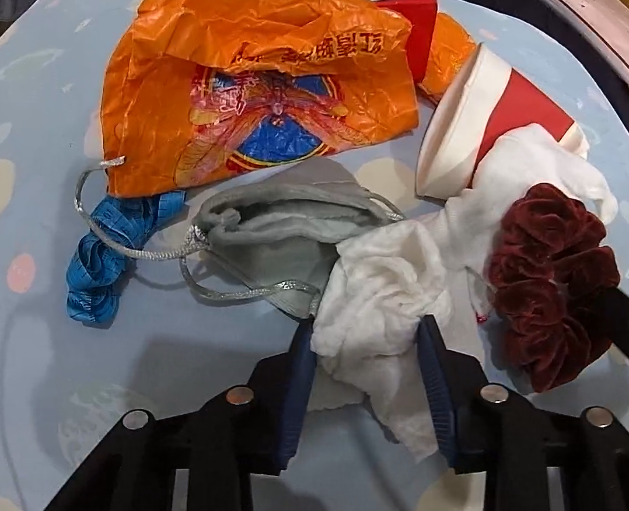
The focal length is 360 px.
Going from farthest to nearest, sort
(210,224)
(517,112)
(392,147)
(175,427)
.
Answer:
(392,147) → (517,112) → (210,224) → (175,427)

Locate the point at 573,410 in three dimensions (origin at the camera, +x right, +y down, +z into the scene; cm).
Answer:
(12.0, 7.8, 12.8)

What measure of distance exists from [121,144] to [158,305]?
0.201ft

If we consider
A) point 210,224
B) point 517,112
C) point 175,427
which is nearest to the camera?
point 175,427

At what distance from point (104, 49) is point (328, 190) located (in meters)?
0.214

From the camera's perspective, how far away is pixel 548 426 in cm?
6.2

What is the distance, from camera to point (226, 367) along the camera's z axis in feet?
0.410

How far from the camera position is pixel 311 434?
0.119m

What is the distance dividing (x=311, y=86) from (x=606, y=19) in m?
0.526

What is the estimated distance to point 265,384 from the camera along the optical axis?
0.088 m

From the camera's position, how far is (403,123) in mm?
174

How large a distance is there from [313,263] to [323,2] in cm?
11.1

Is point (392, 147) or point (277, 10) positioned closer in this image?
point (277, 10)

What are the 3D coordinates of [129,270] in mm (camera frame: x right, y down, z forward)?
(-76, 7, 133)

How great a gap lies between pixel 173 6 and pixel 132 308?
4.40 inches

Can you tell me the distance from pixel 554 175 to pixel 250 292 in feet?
0.488

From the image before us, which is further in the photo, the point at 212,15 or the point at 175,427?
the point at 212,15

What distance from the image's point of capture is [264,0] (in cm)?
11.8

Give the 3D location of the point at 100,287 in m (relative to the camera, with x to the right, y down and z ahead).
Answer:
(-0.083, 0.013, 0.120)

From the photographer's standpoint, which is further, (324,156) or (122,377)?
(324,156)

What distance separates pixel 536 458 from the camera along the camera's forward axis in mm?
51

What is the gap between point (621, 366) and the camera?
0.140m

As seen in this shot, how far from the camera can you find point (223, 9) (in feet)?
0.366
